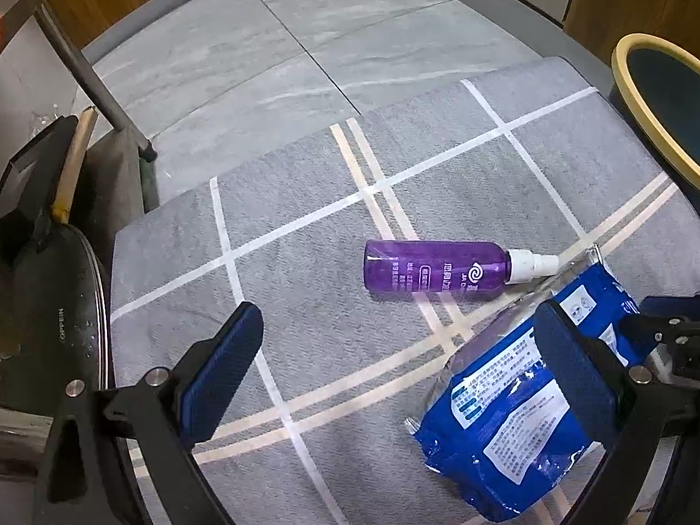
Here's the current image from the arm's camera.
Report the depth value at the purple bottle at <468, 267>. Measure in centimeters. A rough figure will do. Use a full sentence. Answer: In camera coordinates, the purple bottle at <468, 267> has a depth of 19 cm.
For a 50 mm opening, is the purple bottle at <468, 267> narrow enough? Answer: yep
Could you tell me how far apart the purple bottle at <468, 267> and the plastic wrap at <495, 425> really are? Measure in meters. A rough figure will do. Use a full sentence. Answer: A straight line from the purple bottle at <468, 267> to the plastic wrap at <495, 425> would be 0.09 m long.
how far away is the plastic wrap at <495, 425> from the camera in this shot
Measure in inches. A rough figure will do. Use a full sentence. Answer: Relative to the camera, the plastic wrap at <495, 425> sits at a depth of 6 in.
